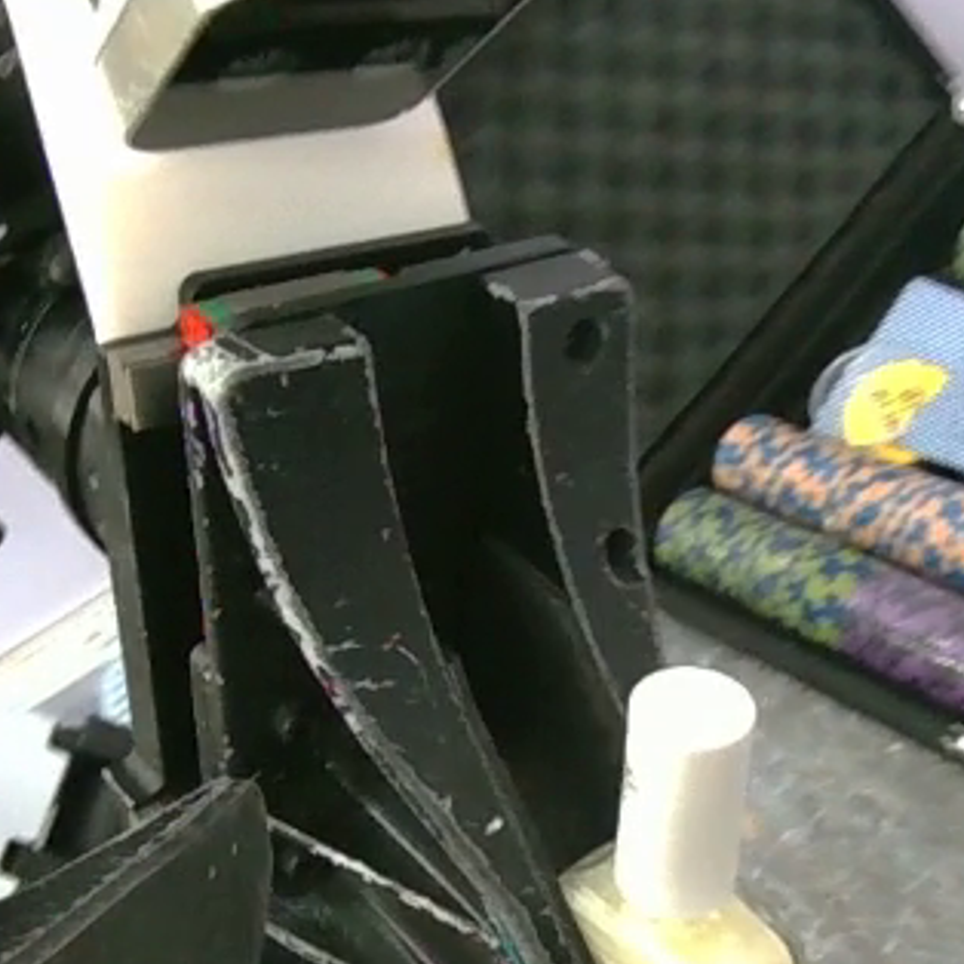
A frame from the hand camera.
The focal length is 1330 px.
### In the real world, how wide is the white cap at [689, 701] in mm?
15

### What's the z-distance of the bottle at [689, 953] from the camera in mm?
174

